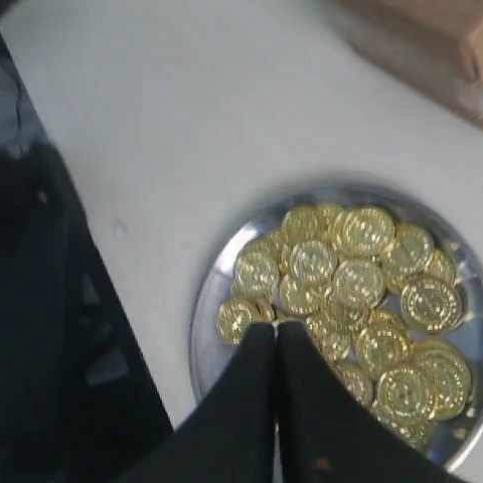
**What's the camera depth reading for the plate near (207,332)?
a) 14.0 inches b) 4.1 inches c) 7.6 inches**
a

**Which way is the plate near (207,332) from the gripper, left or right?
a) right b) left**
b

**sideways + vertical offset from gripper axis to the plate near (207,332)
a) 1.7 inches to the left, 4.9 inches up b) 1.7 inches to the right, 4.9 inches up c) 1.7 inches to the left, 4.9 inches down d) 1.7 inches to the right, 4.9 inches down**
c

